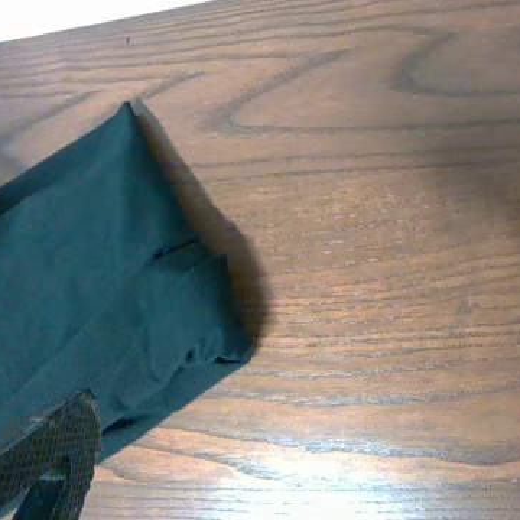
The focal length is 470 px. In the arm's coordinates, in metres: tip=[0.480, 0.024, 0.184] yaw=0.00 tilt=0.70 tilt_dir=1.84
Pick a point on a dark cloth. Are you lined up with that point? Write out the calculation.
Dark cloth: pixel (61, 298)
Spot straight below the gripper: (398, 393)
Offset right in the image ~ -0.229 m
Offset up in the image ~ 0.060 m
Image right, in the arm's axes = (cos(yaw), sin(yaw)) = (cos(0.00), sin(0.00)) = (1.000, 0.000)
Image up, in the arm's axes = (-sin(yaw), cos(yaw)) = (0.000, 1.000)
Move = offset right * image right + offset up * image up = -0.229 * (1.000, 0.000) + 0.060 * (0.000, 1.000) = (-0.229, 0.060) m
Goal = tip + move = (0.480, 0.024) + (-0.229, 0.060) = (0.251, 0.084) m
Length of the move = sqrt((-0.229)**2 + 0.060**2) = 0.237 m
Lined up (within 0.02 m)? 0.237 >= 0.02, so no
